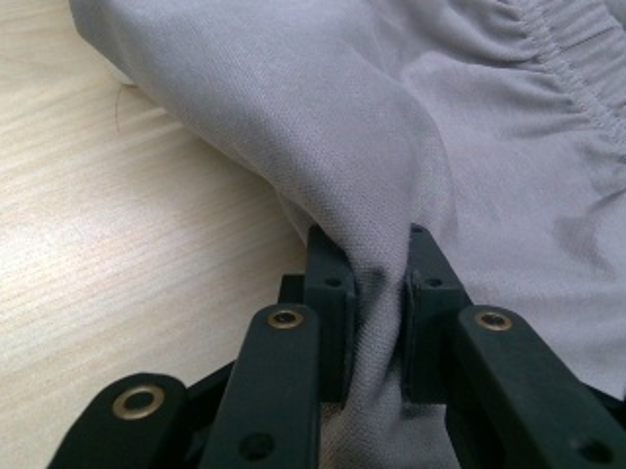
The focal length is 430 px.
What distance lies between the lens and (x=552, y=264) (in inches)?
5.73

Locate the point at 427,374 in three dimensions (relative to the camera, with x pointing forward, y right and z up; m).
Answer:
(0.082, 0.022, -0.027)

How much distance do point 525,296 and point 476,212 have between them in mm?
35

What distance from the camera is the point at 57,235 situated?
136 mm

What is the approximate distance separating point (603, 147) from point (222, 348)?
0.543 ft

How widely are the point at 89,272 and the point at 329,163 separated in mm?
88

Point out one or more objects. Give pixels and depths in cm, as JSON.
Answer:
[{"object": "grey cloth", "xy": [462, 147], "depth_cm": 16.2}]

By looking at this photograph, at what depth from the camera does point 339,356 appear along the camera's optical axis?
0.081 metres

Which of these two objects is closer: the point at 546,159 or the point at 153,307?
the point at 153,307

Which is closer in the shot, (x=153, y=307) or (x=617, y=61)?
(x=153, y=307)

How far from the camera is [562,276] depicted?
0.469 feet

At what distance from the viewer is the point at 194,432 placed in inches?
2.56

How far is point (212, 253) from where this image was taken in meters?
0.140

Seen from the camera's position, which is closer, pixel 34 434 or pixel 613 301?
pixel 34 434

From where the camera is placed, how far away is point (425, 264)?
0.088m

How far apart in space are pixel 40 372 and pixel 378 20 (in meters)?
0.168

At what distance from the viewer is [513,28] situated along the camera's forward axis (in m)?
0.164

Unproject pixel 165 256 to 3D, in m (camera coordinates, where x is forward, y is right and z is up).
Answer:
(0.138, -0.047, -0.007)
